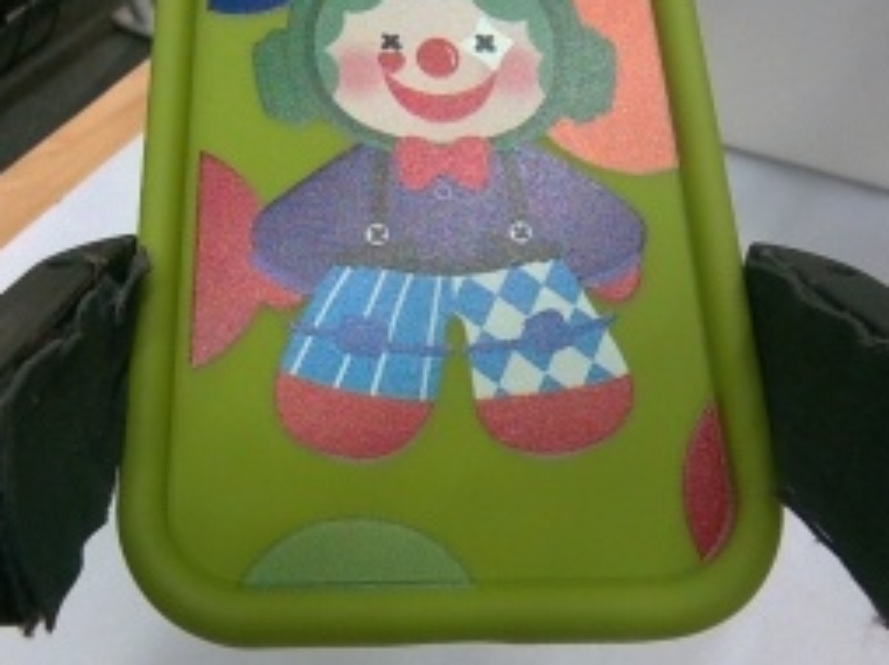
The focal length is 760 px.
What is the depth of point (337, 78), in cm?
9.5
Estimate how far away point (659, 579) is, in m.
0.080
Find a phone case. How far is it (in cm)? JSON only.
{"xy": [446, 449], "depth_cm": 8.2}
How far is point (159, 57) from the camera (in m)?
0.093
